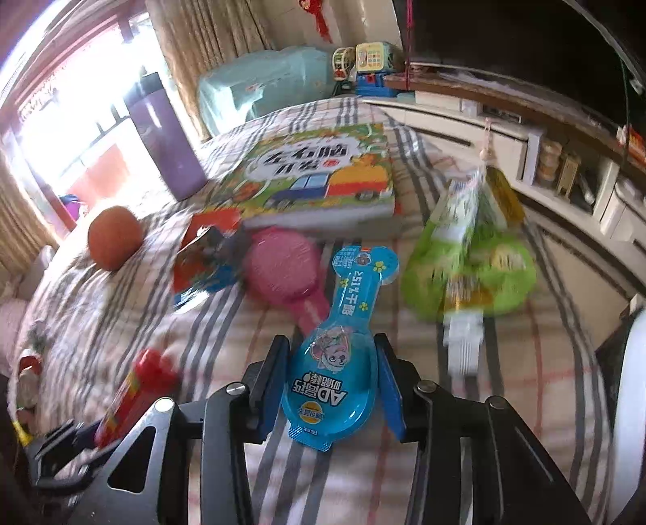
How far does the camera sit from the point located at (282, 263)? In centimetres, please. Format: JSON
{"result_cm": 14.6}
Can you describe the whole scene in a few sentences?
A plaid cloth covers a surface holding a children's book, a purple bottle, an orange ball, and several colourful packages, with a black gripper reaching in from the bottom around a blue package. A bright window with curtains is on the left. A dark screen stands above a white cabinet on the right.
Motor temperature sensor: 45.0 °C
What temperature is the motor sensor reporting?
45.0 °C
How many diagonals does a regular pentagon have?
Five
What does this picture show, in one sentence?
A black two-jawed gripper holds a blue spoon-shaped package above a plaid cloth scattered with snacks, a book and other small items.
